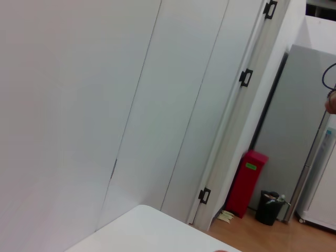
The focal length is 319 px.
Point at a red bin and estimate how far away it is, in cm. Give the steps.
Location: (247, 181)
Edges: (231, 212), (257, 152)
Apparent span = sqrt((257 - 231)^2 + (212 - 152)^2) = 65 px
Physical span ≈ 63.8 cm
Distance = focal length * physical span / apparent span = 319 * 63.8 / 65 = 313.1 cm
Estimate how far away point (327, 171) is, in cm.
336.9
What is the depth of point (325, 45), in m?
3.013
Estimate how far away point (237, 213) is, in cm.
312.9
